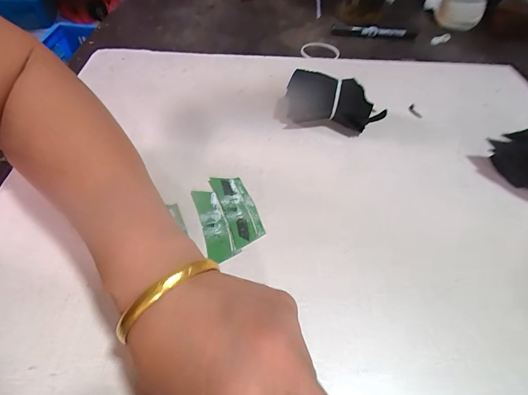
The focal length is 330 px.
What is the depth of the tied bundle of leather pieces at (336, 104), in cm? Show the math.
Edge pixels: (285, 94), (386, 111)
Physical span parallel to the image plane ≈ 11.1 cm
Span in the image = √((386 - 285)² + (111 - 94)²) = 102 px
Depth = focal length × physical span / span in the image = 330 × 11.1 / 102 = 35.9 cm
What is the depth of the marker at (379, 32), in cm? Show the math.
Edge pixels: (331, 29), (417, 34)
Physical span parallel to the image plane ≈ 13.5 cm
Span in the image = √((417 - 331)² + (34 - 29)²) = 86 px
Depth = focal length × physical span / span in the image = 330 × 13.5 / 86 = 51.8 cm
